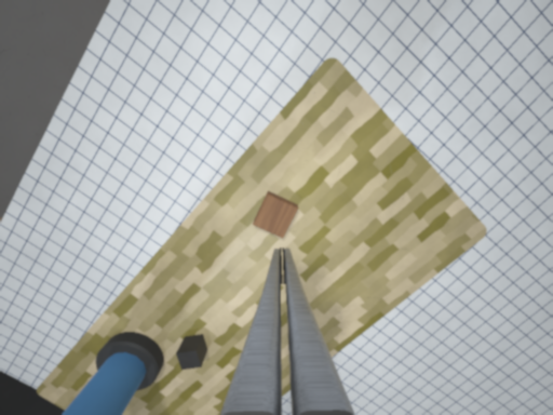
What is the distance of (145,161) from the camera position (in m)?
0.26

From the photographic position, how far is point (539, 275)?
0.29 meters

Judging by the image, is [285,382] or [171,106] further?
[285,382]

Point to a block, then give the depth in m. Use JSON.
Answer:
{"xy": [275, 214], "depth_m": 0.257}

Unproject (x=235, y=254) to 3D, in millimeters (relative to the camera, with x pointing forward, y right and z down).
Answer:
(292, -54, 62)

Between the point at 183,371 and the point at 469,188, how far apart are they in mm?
474

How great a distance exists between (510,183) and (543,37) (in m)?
0.15

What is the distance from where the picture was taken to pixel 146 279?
0.994 feet

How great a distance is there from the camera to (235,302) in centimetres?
31.0

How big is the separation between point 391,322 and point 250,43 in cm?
39.7

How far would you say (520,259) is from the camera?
0.29 metres

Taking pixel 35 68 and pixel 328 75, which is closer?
pixel 328 75

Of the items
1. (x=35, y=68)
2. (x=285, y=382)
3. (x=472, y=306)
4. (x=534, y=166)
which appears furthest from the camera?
(x=35, y=68)

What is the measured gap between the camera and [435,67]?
237 millimetres

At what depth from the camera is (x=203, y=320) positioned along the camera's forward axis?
318 millimetres

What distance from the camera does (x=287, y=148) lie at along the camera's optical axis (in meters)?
0.26

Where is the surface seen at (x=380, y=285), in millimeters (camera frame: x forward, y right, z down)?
(301, 142, 107)

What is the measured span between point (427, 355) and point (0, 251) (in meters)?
0.62
